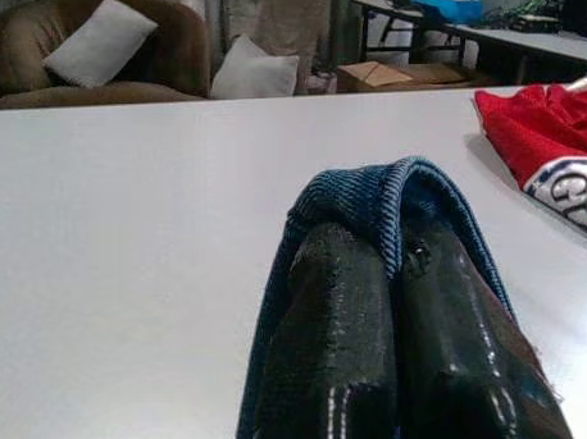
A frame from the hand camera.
[INFO] the spot at (76, 284) depth value: 344 mm.
[INFO] the spot at (142, 310) range from camera: 319 mm.
[INFO] foreground pick, the spot at (510, 218) vs the spot at (563, 123): The spot at (510, 218).
